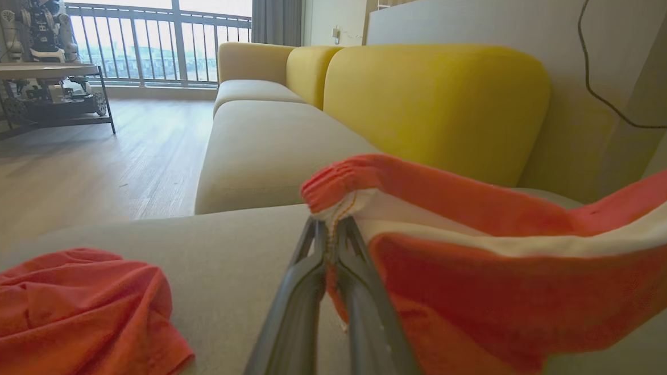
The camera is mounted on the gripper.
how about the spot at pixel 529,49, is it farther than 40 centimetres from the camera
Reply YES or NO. YES.
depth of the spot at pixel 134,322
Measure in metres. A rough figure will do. 0.20 metres.
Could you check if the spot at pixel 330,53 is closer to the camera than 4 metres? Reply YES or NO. YES.
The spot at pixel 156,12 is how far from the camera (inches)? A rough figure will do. 125 inches.
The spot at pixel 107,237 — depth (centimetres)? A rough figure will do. 37 centimetres.
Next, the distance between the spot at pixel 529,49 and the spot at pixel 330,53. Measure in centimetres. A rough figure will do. 114 centimetres.
